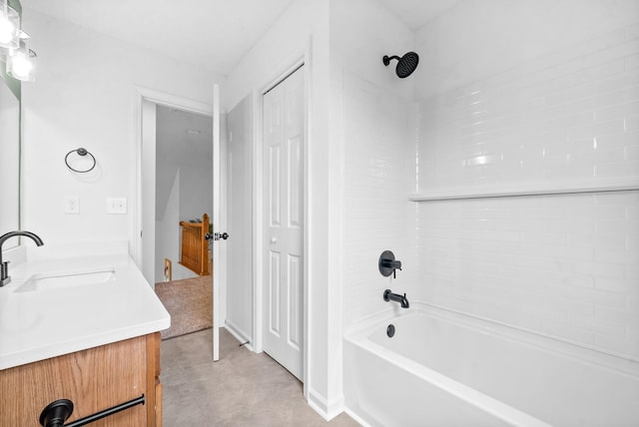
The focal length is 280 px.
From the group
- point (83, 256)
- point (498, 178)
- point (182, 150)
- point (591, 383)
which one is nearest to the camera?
point (591, 383)

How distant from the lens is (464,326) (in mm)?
1667

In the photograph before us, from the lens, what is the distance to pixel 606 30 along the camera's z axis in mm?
1271

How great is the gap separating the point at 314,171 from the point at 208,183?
5.33 m

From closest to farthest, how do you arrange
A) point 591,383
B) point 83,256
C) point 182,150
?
1. point 591,383
2. point 83,256
3. point 182,150

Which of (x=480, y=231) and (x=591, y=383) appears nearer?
(x=591, y=383)

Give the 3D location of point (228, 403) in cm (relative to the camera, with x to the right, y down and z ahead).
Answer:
(-52, 109, 160)

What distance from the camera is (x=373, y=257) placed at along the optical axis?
1.74 meters

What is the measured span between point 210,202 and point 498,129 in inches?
230

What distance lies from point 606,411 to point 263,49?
9.21 feet

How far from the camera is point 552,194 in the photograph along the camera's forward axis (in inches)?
55.3

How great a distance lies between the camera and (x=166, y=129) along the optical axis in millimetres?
4211

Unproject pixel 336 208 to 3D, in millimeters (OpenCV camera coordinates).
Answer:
(97, -30, 1541)

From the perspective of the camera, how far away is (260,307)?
218 centimetres

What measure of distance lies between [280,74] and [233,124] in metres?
0.83

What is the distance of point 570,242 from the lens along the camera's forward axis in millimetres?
1365

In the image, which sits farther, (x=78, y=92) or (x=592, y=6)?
(x=78, y=92)

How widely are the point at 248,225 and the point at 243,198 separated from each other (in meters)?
0.26

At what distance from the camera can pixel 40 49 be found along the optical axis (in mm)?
1873

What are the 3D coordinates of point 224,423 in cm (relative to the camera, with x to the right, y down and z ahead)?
(-49, 109, 145)

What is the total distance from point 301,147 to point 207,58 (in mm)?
1362

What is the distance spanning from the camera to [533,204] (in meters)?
1.48

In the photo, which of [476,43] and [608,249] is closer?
[608,249]
